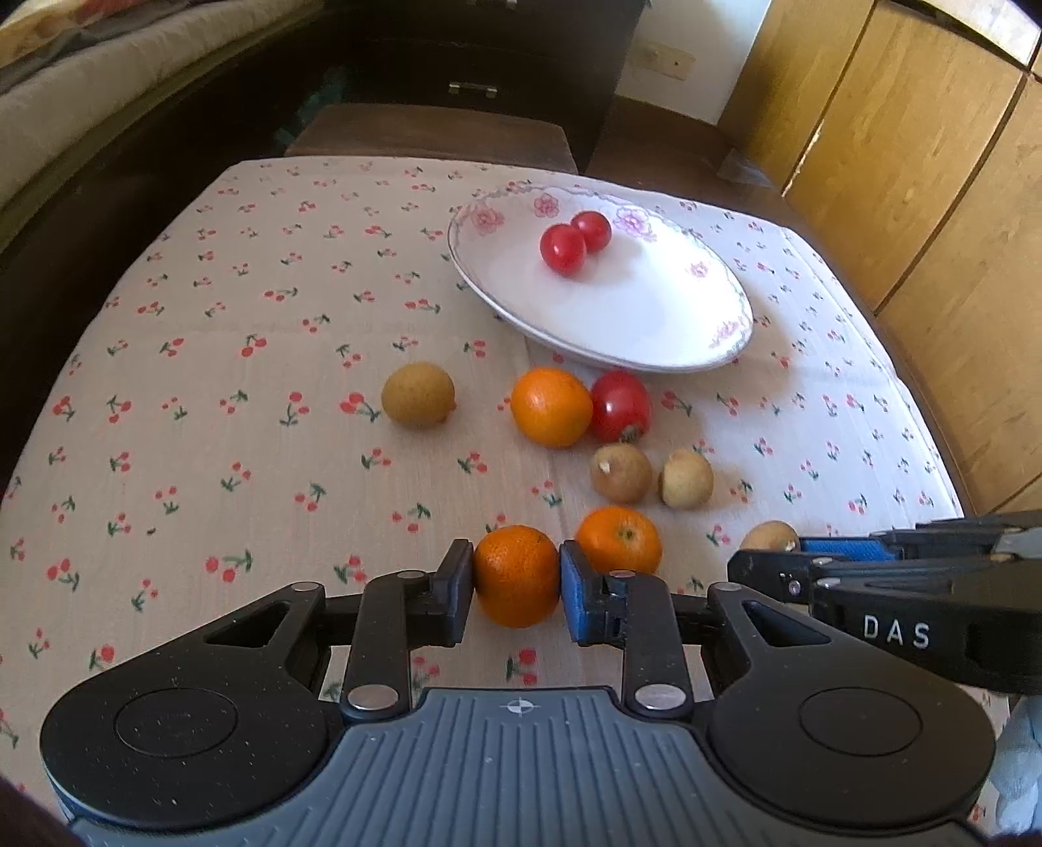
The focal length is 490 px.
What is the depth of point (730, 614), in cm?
8.3
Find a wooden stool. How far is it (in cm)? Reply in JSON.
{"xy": [345, 128], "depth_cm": 39.6}
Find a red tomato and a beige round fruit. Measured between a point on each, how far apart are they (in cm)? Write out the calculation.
Red tomato: at (620, 398), depth ≈ 21.3 cm
Beige round fruit: at (417, 395), depth ≈ 19.7 cm
Gap in the image plane ≈ 8.6 cm
Depth gap = 21.3 - 19.7 = 1.6 cm
Straight-line distance = √(gap in the image plane² + depth gap²) = √(8.6² + 1.6²) = 8.7 cm
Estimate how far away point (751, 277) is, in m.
0.36
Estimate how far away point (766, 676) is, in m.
0.06
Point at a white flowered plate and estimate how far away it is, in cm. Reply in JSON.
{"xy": [656, 301], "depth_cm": 29.9}
